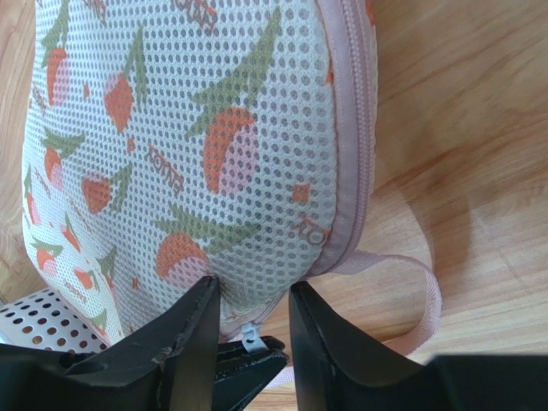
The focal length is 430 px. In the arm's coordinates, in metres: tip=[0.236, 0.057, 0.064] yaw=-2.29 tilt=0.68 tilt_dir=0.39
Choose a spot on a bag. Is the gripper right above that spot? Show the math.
Bag: at (199, 141)
Going straight down, the gripper lands at: (252, 286)
Gap right in the picture ≈ -0.023 m
Gap up in the picture ≈ 0.048 m
Picture right, in the arm's axes = (cos(yaw), sin(yaw)) = (cos(-2.29), sin(-2.29)) = (-0.659, -0.752)
Picture up, in the arm's axes = (-sin(yaw), cos(yaw)) = (0.752, -0.659)
Move = gap right × picture right + gap up × picture up = -0.023 × (-0.659, -0.752) + 0.048 × (0.752, -0.659) = (0.051, -0.014) m
Goal = tip + move = (0.236, 0.057) + (0.051, -0.014) = (0.287, 0.043) m
Distance to move = √(0.051² + (-0.014)²) = 0.053 m
Lined up (within 0.02 m)? 0.053 ≥ 0.02, so no
